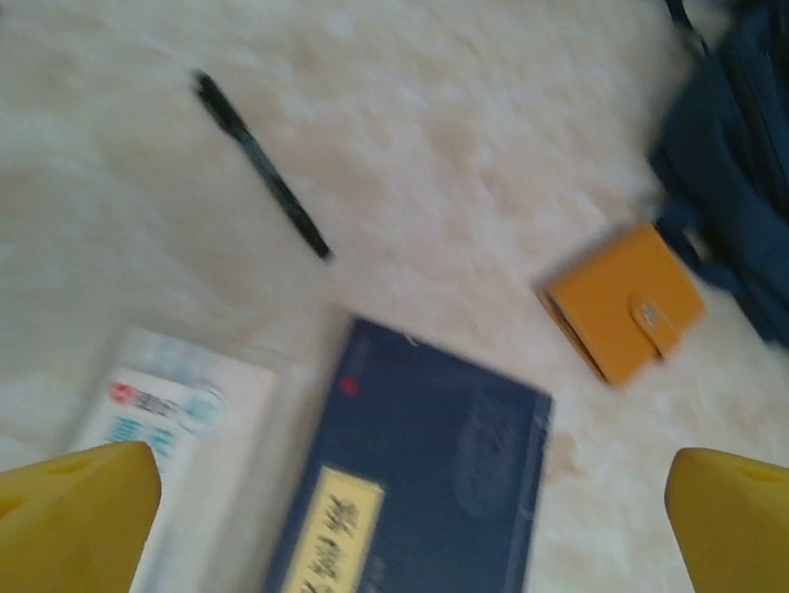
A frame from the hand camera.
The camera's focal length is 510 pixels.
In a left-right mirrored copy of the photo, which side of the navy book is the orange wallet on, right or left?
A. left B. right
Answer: A
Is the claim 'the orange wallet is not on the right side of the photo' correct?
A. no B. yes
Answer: A
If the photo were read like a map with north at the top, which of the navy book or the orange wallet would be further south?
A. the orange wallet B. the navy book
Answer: B
